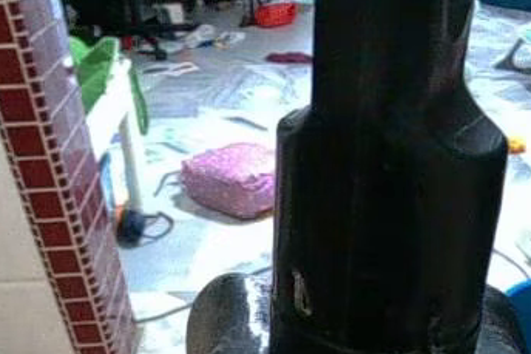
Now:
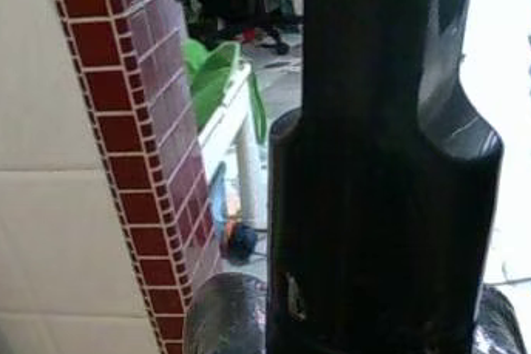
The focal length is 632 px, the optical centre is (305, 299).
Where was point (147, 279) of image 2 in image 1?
[45, 240]
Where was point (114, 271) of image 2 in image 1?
[13, 237]
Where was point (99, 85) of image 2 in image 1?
out of view
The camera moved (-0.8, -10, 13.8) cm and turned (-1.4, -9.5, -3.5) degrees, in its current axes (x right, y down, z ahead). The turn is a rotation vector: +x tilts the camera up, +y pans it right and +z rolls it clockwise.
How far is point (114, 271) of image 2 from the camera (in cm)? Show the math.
Match in image 1: (13, 237)
Lens distortion: small
With the camera's turn undone = (13, 237) rotated by (1.4, 9.5, 3.5) degrees = (136, 212)
Parallax in y = 212 - 271 = -59 px
Pixels from centre = 212 - 299 = -87 px
Depth = (focal length · move down - pixels from centre · move ahead) / parallax = (632 · (-10) - (-87) · 13.8) / (-59) = (-6320 - (-1200.6)) / (-59) = -5119.4 / (-59) = 86.8 cm
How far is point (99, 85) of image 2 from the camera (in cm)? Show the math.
Match in image 1: out of view, so can't triangulate
Estimated depth ≈ 68.0 cm
